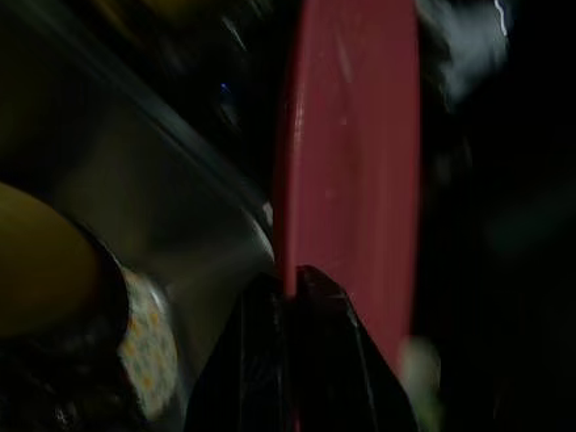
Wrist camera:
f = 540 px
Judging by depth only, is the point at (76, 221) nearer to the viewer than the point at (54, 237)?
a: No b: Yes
a
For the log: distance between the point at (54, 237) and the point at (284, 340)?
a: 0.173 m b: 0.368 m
b
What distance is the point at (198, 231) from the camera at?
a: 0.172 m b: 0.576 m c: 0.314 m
b
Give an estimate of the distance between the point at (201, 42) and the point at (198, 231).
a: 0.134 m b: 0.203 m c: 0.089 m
b
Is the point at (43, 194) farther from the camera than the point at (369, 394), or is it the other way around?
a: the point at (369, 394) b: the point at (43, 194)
b
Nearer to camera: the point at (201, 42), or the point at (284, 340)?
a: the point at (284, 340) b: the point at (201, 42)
a
